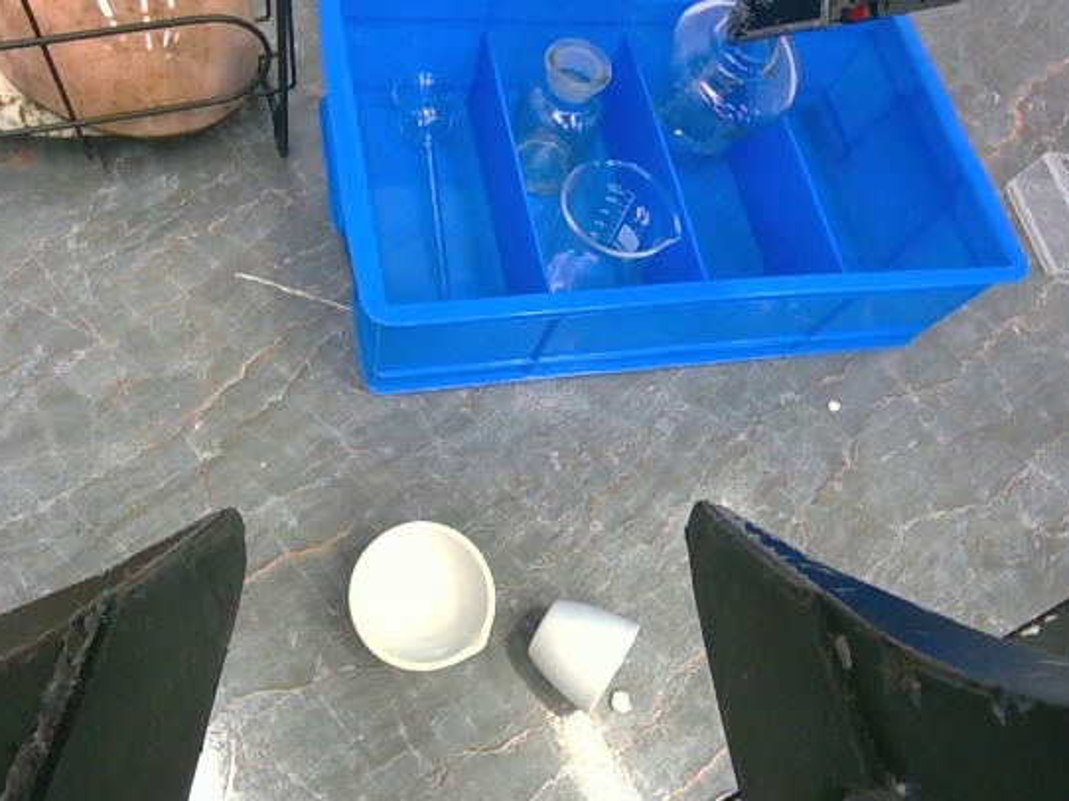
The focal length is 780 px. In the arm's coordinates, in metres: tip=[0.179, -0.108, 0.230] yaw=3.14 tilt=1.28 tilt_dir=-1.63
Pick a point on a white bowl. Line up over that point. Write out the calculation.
White bowl: at (421, 594)
Where the gripper would land: (389, 648)
Offset right in the image ≈ 0.015 m
Offset up in the image ≈ 0.025 m
Image right, in the arm's axes = (cos(yaw), sin(yaw)) = (cos(3.14), sin(3.14)) = (-1.000, 0.002)
Image up, in the arm's axes = (-sin(yaw), cos(yaw)) = (-0.002, -1.000)
Move = offset right × image right + offset up × image up = 0.015 × (-1.000, 0.002) + 0.025 × (-0.002, -1.000) = (-0.015, -0.025) m
New position = tip + move = (0.179, -0.108) + (-0.015, -0.025) = (0.164, -0.133) m
Distance to move = √((-0.015)² + (-0.025)²) = 0.029 m
Already lined up (within 0.02 m)? 0.029 ≥ 0.02, so no
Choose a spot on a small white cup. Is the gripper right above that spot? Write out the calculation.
Small white cup: at (582, 654)
Where the gripper would land: (389, 648)
Offset right in the image ≈ 0.082 m
Offset up in the image ≈ -0.003 m
Image right, in the arm's axes = (cos(yaw), sin(yaw)) = (cos(3.14), sin(3.14)) = (-1.000, 0.002)
Image up, in the arm's axes = (-sin(yaw), cos(yaw)) = (-0.002, -1.000)
Move = offset right × image right + offset up × image up = 0.082 × (-1.000, 0.002) + (-0.003) × (-0.002, -1.000) = (-0.082, 0.003) m
New position = tip + move = (0.179, -0.108) + (-0.082, 0.003) = (0.097, -0.105) m
Distance to move = √((-0.082)² + 0.003²) = 0.082 m
Lined up (within 0.02 m)? 0.082 ≥ 0.02, so no
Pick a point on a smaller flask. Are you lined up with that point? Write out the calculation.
Smaller flask: at (567, 121)
Where the gripper would land: (389, 648)
Offset right in the image ≈ 0.082 m
Offset up in the image ≈ 0.267 m
Image right, in the arm's axes = (cos(yaw), sin(yaw)) = (cos(3.14), sin(3.14)) = (-1.000, 0.002)
Image up, in the arm's axes = (-sin(yaw), cos(yaw)) = (-0.002, -1.000)
Move = offset right × image right + offset up × image up = 0.082 × (-1.000, 0.002) + 0.267 × (-0.002, -1.000) = (-0.083, -0.267) m
New position = tip + move = (0.179, -0.108) + (-0.083, -0.267) = (0.096, -0.375) m
Distance to move = √((-0.083)² + (-0.267)²) = 0.280 m
Lined up (within 0.02 m)? 0.280 ≥ 0.02, so no
